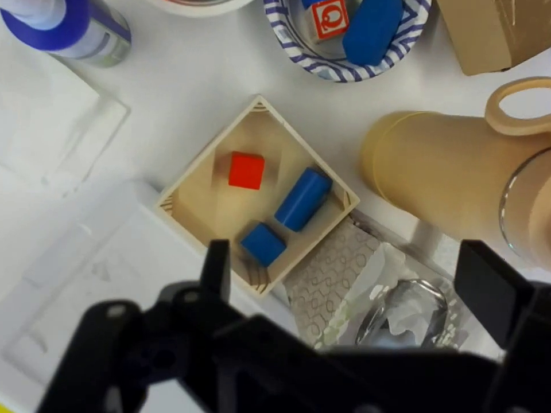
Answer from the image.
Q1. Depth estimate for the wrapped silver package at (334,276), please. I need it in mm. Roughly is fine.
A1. ~375 millimetres.

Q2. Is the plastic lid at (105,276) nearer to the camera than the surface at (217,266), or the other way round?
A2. The surface at (217,266).

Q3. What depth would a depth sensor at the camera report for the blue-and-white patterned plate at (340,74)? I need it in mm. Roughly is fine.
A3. ~381 millimetres.

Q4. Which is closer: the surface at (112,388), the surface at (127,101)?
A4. The surface at (112,388).

